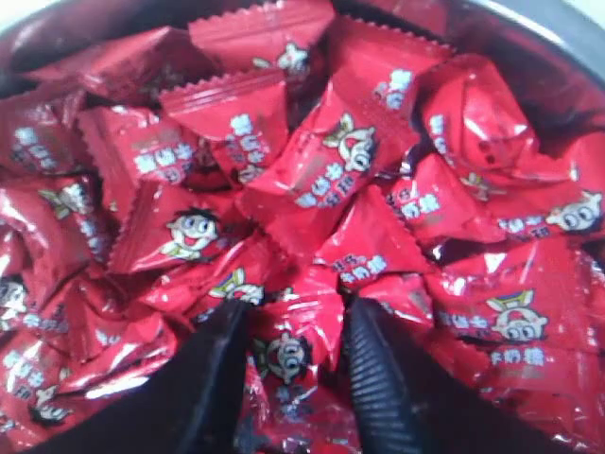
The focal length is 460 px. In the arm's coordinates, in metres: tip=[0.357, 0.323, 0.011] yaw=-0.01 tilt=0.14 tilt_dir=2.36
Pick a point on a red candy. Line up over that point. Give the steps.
Red candy: at (236, 111)
Spot straight below the gripper: (299, 330)
Gap right in the picture ≈ -0.016 m
Gap up in the picture ≈ 0.055 m
Picture right, in the arm's axes = (cos(yaw), sin(yaw)) = (cos(-0.01), sin(-0.01)) = (1.000, -0.010)
Picture up, in the arm's axes = (-sin(yaw), cos(yaw)) = (0.010, 1.000)
Move = gap right × picture right + gap up × picture up = -0.016 × (1.000, -0.010) + 0.055 × (0.010, 1.000) = (-0.015, 0.055) m
New position = tip + move = (0.357, 0.323) + (-0.015, 0.055) = (0.342, 0.378) m
Distance to move = √((-0.015)² + 0.055²) = 0.057 m
Lined up to begin with (within 0.02 m)? 0.057 ≥ 0.02, so no
